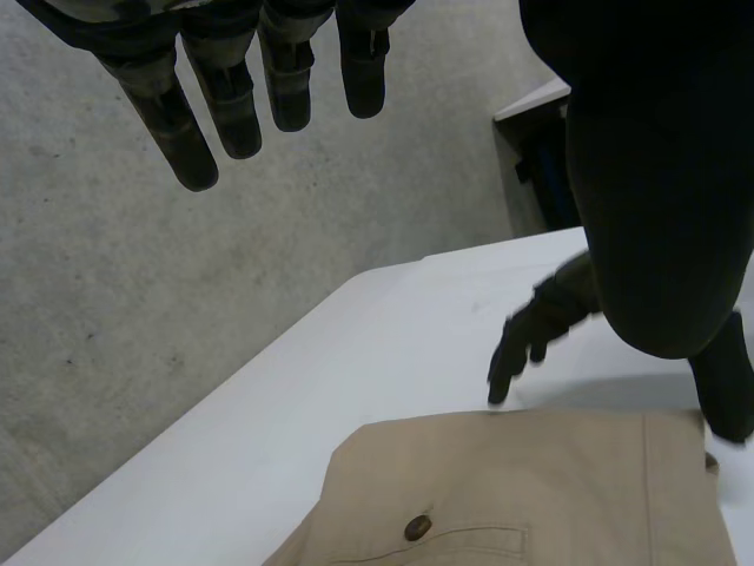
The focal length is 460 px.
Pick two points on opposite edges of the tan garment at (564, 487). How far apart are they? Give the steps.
True size ≈ 25.8 cm
Edges: (323, 487), (718, 487)
Size in pixels = 718 - 323 = 395 px
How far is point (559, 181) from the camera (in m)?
1.673
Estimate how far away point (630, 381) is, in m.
0.367
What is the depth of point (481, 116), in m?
1.593
